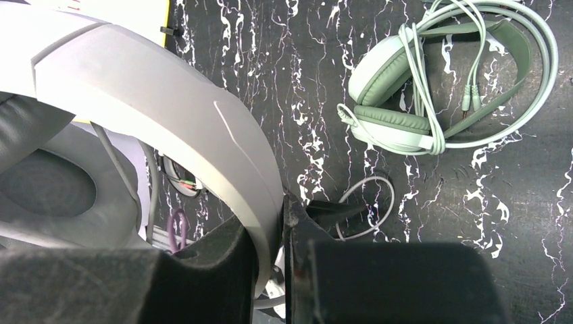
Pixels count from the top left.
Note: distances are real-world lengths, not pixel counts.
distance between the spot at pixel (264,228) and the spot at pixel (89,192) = 12.7 centimeters
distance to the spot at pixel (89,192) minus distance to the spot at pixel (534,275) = -20.1 centimeters
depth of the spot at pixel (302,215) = 10.9 centimeters
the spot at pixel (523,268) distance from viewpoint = 37.4 centimeters
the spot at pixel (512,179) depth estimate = 36.6 centimeters
